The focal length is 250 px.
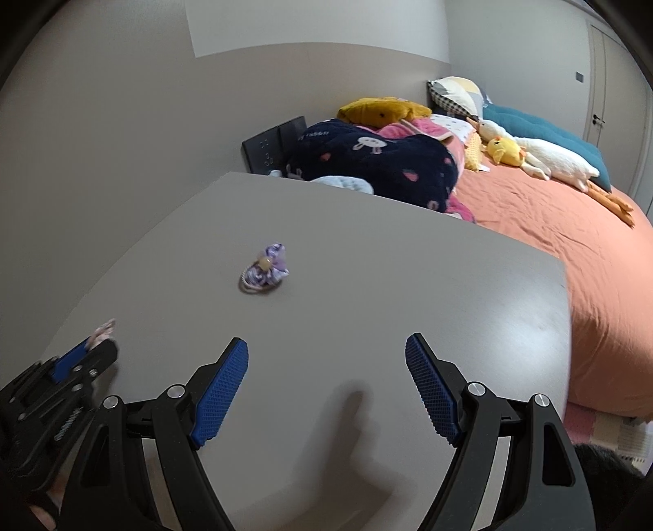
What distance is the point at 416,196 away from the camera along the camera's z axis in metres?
0.33

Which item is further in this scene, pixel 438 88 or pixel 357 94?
pixel 438 88

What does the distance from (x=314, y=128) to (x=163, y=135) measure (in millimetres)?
275

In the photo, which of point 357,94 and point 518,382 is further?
point 357,94

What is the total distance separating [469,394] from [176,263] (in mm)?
277

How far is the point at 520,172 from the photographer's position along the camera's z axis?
839mm

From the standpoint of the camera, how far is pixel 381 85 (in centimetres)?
68.2

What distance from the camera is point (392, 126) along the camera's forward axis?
1.515ft

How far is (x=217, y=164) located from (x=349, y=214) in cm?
26.4

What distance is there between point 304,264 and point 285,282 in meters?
0.02

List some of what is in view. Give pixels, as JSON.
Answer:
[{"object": "purple hair tie", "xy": [265, 272]}]

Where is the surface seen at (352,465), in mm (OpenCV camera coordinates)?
(14, 101, 105)

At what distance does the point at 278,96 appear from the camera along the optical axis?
393 millimetres

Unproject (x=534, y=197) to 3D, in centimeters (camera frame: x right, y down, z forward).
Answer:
(82.5, -30.7, 70.9)

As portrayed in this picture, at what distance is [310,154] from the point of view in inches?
16.02

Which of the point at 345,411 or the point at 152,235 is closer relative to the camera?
the point at 345,411

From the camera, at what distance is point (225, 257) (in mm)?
230

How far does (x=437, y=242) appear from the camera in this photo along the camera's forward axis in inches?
8.12
